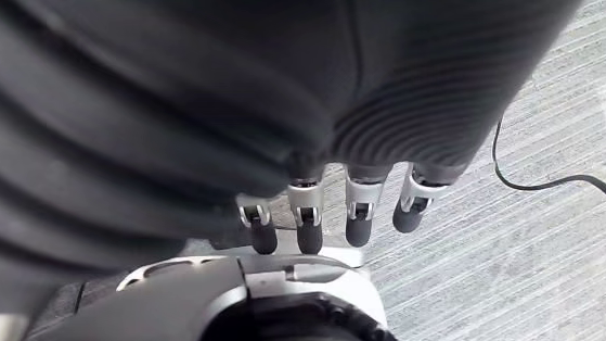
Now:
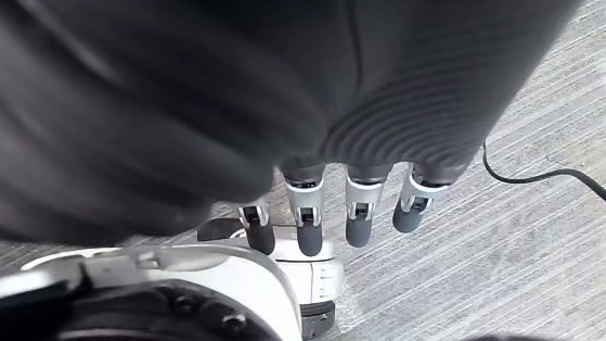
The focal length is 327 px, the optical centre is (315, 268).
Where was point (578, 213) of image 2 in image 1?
[573, 231]
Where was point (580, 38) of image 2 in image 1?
[583, 65]
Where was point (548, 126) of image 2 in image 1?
[549, 147]
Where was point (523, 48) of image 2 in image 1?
on the gripper
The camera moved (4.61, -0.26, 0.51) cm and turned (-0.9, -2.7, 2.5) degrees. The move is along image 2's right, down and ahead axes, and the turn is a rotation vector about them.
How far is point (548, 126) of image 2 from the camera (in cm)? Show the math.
Same point in image 1: (549, 147)
Lens distortion: small
With the camera's turn undone = (549, 147) rotated by (0.9, 2.7, -2.5) degrees = (569, 126)
Parallax in x = 569 - 548 = 21 px
Pixels from centre = 569 - 315 = 254 px
Depth = (focal length * move right - pixels from centre * move ahead) / parallax = (327 * 4.61 - 254 * 0.51) / 21 = (1507.47 - 129.54) / 21 = 1377.93 / 21 = 65.6 cm
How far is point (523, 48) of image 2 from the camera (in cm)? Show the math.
Same point in image 1: it moves with the camera, so can't triangulate
Depth by eye: about 5.6 cm
